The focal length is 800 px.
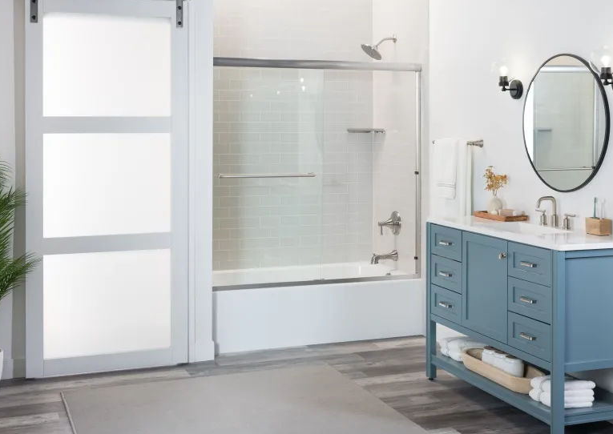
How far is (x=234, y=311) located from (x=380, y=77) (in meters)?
1.78

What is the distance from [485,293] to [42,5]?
271cm

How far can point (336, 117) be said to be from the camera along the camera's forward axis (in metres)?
5.03

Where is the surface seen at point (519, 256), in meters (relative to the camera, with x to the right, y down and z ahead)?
(0.92, 0.17, 3.45)

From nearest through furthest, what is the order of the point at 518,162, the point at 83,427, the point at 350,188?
1. the point at 83,427
2. the point at 518,162
3. the point at 350,188

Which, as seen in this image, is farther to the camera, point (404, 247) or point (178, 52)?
point (404, 247)

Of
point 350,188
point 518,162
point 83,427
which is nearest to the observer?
point 83,427

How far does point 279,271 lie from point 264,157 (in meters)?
0.71

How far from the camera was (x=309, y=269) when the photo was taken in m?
4.98

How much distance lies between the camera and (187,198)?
4.54m

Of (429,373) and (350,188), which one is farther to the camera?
(350,188)

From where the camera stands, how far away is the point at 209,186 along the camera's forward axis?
180 inches

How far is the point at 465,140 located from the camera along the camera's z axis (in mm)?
4582

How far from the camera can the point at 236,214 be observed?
482 cm

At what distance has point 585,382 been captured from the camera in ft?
11.1

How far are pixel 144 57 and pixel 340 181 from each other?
4.69ft

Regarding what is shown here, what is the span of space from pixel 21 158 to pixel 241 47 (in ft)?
6.51

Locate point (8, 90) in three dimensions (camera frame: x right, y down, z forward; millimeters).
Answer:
(-1577, -668, 4217)

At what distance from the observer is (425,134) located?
5.16 m

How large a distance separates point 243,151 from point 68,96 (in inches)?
42.4

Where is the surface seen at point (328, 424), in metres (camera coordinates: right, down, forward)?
(0.10, 0.92, 3.51)

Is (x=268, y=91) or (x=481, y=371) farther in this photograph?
(x=268, y=91)

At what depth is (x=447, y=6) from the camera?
4861 mm
